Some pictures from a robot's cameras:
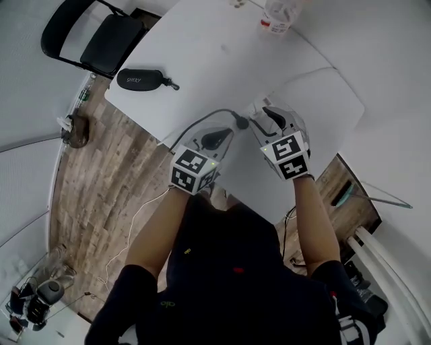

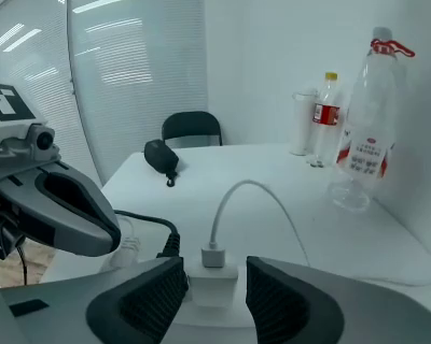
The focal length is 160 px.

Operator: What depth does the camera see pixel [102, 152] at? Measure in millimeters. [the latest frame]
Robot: 1347 millimetres
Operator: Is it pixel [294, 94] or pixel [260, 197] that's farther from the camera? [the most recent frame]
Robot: pixel [294, 94]
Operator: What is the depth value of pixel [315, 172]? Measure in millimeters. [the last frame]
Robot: 378 millimetres
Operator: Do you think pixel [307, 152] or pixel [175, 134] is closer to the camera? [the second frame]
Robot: pixel [307, 152]
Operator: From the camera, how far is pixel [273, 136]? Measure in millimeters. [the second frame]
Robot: 723 millimetres
